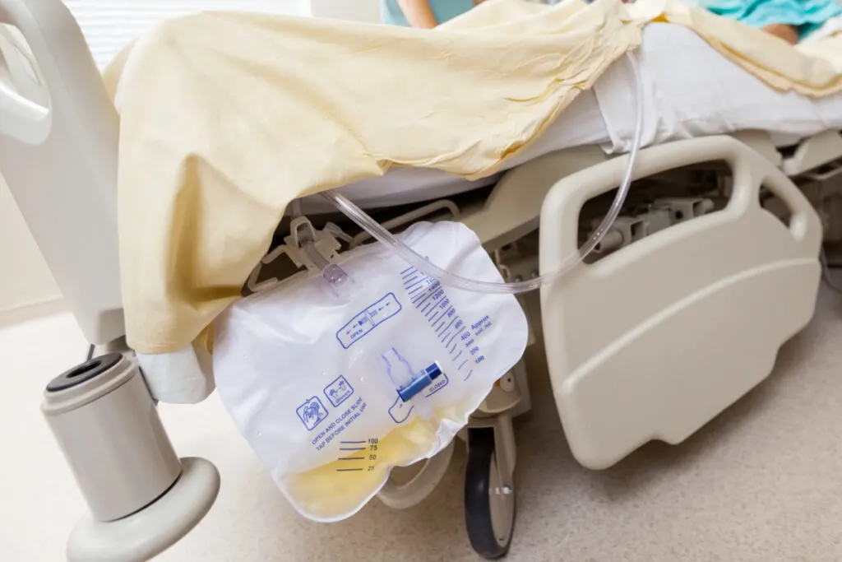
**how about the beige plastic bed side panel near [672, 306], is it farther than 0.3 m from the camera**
yep

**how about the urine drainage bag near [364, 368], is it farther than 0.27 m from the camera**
yep

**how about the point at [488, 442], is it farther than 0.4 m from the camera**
yep

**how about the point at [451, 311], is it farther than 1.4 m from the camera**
nope

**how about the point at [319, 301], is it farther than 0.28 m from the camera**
yep

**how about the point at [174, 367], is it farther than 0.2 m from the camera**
yep

